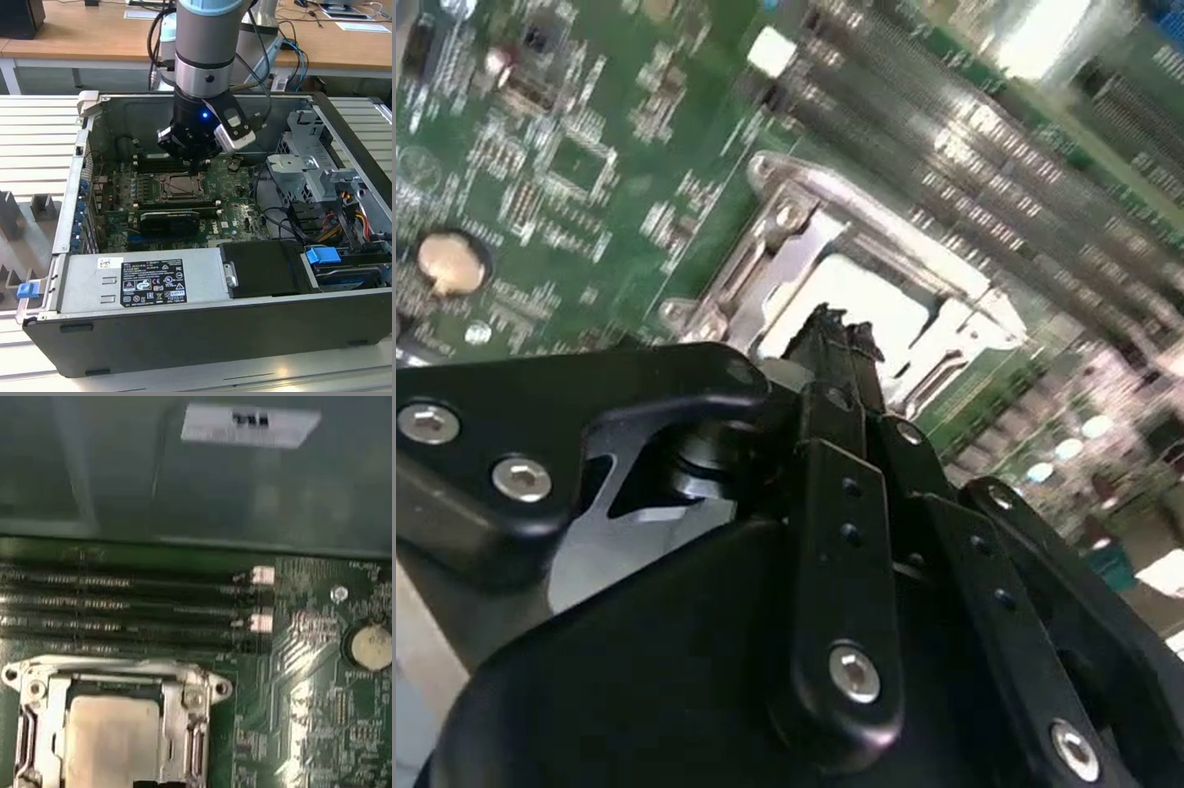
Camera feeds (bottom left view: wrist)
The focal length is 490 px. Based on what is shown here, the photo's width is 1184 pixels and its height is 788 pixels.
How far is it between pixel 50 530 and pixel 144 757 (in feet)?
0.357

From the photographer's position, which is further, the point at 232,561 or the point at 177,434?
the point at 232,561

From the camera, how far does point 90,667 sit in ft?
0.686

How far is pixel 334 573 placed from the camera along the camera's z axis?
235 millimetres

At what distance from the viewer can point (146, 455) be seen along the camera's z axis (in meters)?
0.135

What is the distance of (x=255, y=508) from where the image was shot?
0.178 m

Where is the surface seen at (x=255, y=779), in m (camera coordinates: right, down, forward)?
(0.026, 0.083, 0.216)

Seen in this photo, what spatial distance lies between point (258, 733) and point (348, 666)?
5.2cm

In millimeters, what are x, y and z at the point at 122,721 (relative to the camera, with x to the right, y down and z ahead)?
(-31, 55, 202)

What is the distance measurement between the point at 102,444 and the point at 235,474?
0.041 metres

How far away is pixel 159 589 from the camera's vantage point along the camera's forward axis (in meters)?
0.220

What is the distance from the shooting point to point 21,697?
20.1 centimetres

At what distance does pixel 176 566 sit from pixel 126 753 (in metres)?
0.085

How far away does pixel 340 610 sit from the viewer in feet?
0.764

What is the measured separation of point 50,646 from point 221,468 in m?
0.114

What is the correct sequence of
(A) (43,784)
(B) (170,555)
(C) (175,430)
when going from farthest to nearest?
(B) (170,555)
(A) (43,784)
(C) (175,430)

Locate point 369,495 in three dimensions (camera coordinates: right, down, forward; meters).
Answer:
(0.054, -0.030, 0.163)

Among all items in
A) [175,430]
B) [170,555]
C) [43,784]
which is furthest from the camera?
[170,555]

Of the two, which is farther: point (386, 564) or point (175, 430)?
point (386, 564)

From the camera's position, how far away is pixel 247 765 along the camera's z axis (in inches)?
8.51

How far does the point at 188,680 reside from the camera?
0.214m

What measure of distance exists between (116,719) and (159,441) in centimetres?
12.2

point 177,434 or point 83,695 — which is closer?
point 177,434
